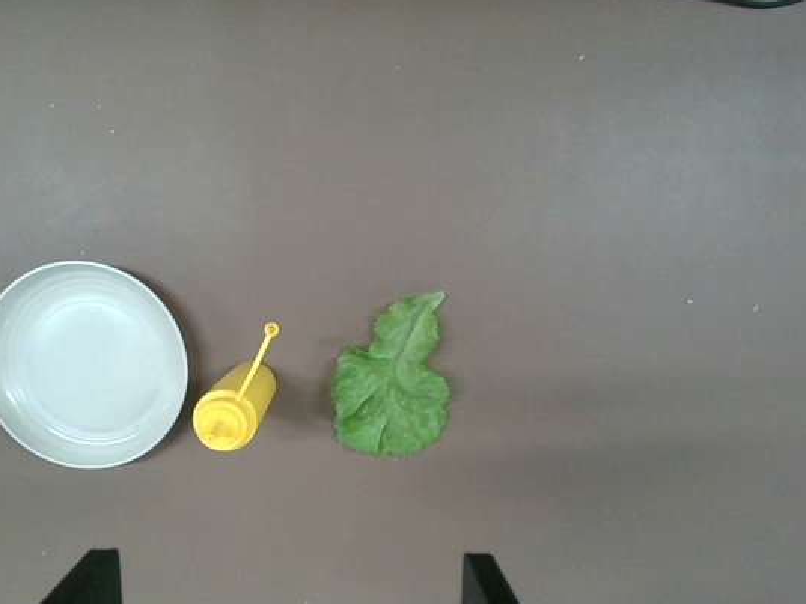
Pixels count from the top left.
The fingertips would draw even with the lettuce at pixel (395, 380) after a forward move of 38.8 cm.
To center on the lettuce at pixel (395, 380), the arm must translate right.
